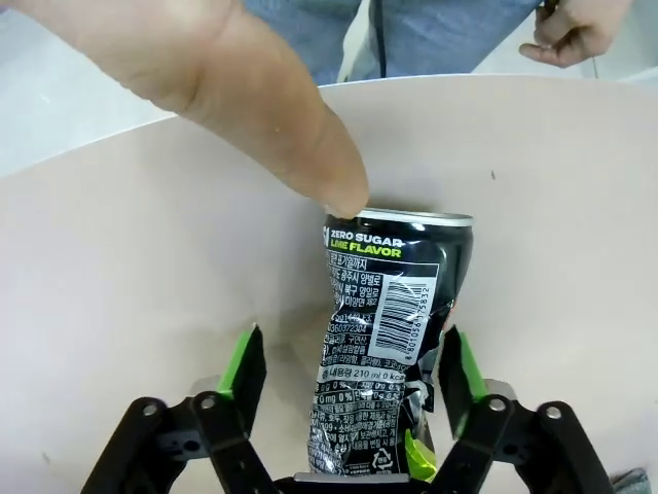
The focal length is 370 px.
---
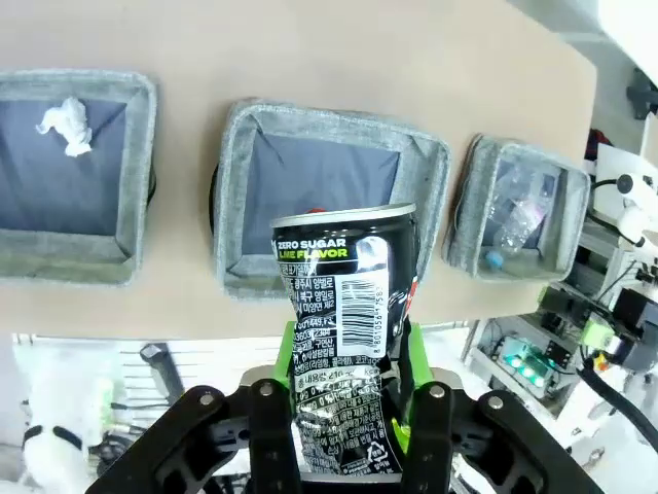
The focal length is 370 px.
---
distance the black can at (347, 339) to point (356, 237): 0.034 m
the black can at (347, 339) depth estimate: 0.121 m
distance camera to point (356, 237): 0.114 m
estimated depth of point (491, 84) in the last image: 0.530 m
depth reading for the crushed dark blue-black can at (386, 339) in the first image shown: 0.112 m
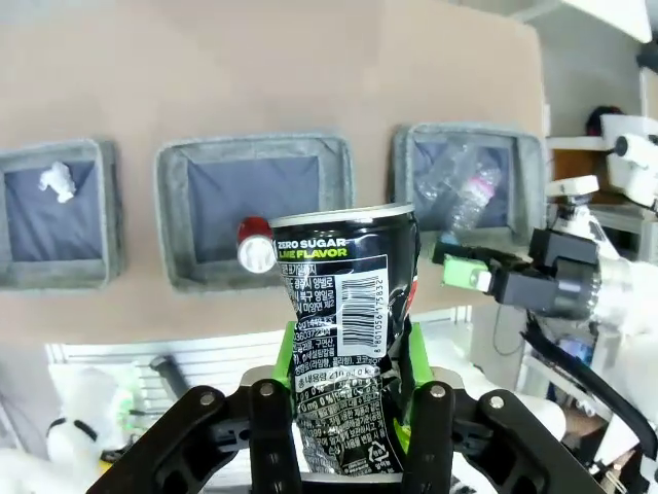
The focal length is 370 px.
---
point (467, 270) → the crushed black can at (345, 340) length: 0.221 m
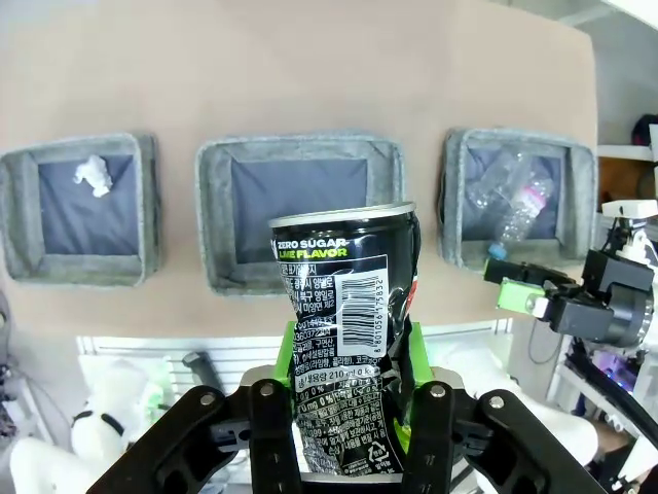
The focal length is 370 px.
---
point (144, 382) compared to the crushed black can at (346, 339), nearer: The crushed black can at (346, 339)
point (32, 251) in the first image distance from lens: 0.143 m
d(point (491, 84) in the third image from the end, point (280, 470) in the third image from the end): 0.617 m
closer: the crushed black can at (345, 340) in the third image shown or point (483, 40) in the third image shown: The crushed black can at (345, 340) in the third image shown
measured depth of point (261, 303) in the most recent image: 0.604 m
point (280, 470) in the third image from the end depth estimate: 0.077 m
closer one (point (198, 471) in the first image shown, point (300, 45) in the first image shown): Point (198, 471) in the first image shown
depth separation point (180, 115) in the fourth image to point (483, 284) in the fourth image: 0.134 m
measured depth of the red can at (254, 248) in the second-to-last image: 0.472 m
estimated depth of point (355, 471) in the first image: 0.111 m
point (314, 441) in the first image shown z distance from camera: 0.118 m
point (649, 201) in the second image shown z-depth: 0.895 m
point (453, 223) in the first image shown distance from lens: 0.107 m
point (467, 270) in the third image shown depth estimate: 0.312 m
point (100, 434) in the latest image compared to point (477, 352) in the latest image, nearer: Point (100, 434) in the latest image
